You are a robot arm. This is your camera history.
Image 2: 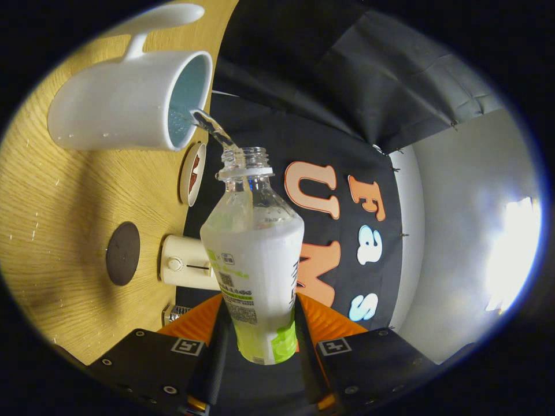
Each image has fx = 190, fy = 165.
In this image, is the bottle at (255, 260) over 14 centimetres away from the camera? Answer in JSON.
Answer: {"estimate": false}
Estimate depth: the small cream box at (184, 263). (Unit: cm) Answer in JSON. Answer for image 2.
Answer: {"estimate_cm": 32.8}
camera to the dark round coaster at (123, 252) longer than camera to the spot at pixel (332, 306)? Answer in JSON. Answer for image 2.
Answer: {"estimate": false}
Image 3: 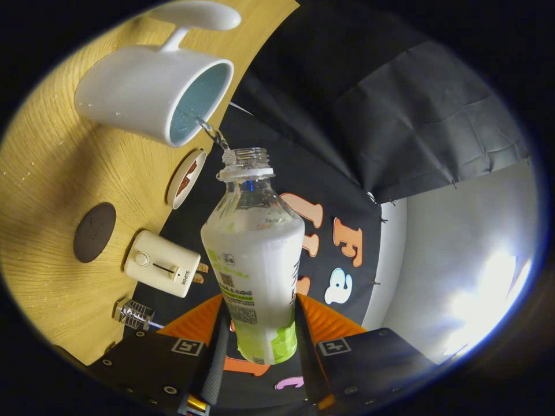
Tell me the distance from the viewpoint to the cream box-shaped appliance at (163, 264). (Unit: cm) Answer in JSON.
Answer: {"estimate_cm": 30.8}
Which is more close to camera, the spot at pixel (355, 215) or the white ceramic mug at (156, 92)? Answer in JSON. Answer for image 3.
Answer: {"estimate": "white ceramic mug at (156, 92)"}
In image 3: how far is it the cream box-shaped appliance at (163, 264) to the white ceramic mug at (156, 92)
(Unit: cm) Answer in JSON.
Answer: {"estimate_cm": 35.6}
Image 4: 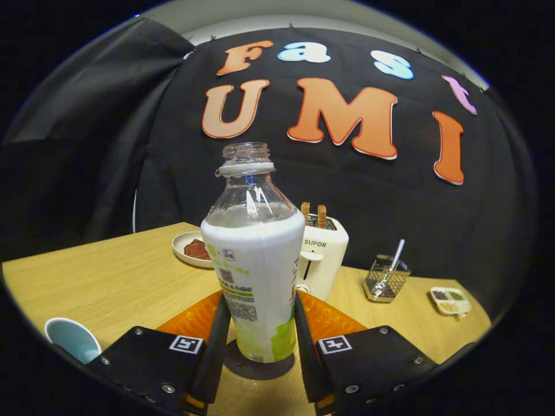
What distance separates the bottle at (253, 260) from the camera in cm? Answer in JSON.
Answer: {"estimate_cm": 8.3}
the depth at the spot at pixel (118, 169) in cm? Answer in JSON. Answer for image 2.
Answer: {"estimate_cm": 14.8}
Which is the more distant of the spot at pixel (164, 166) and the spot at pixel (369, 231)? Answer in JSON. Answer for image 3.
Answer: {"estimate": "spot at pixel (369, 231)"}
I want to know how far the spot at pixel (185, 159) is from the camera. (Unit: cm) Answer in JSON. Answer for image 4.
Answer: {"estimate_cm": 70.8}
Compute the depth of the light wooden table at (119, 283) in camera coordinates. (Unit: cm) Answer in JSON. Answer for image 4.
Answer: {"estimate_cm": 23.3}
